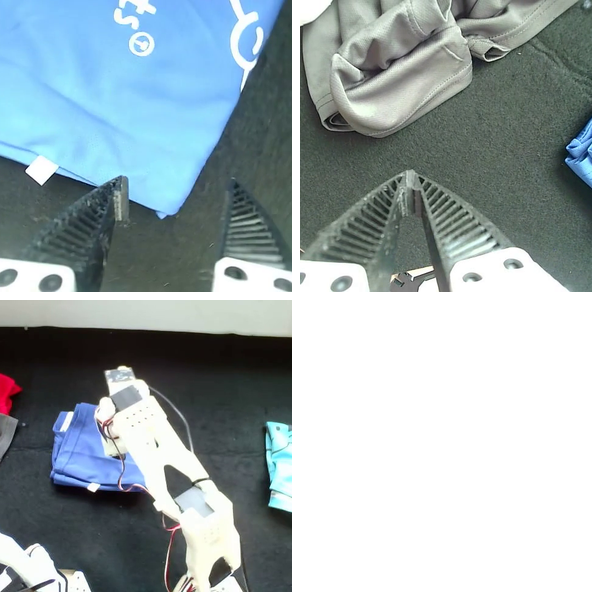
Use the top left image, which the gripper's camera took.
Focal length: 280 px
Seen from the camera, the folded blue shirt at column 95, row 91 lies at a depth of 20.1 centimeters.
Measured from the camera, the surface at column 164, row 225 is 24.3 centimeters away.
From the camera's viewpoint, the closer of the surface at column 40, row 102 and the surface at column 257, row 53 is the surface at column 257, row 53.
